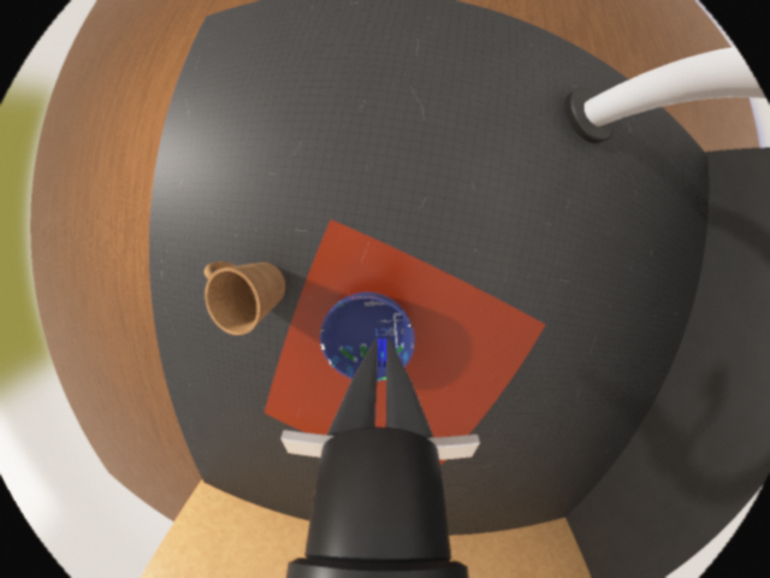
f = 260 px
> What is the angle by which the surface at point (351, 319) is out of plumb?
90 deg
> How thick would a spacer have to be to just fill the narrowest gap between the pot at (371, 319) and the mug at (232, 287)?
67 mm
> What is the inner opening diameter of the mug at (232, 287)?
72 mm
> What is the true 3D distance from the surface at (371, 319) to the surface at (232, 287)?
192 mm
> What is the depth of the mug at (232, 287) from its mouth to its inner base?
85 mm
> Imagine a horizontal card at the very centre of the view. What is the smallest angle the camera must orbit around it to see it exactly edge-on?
76 deg
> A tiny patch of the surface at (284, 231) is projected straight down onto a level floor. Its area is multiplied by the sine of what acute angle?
90 deg
